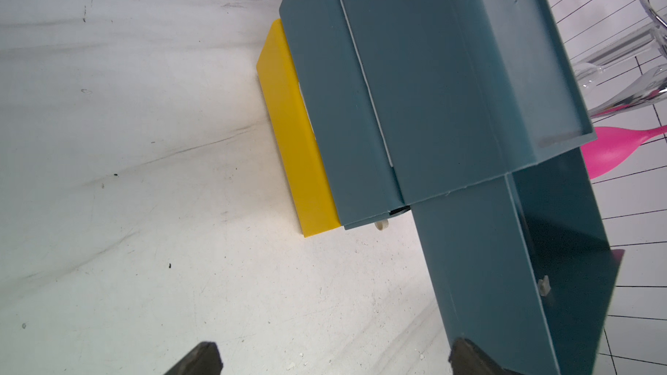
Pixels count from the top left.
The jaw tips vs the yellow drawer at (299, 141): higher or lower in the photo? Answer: Lower
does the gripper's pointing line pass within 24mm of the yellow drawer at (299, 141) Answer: No
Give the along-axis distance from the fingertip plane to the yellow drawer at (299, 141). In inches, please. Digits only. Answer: 7.4
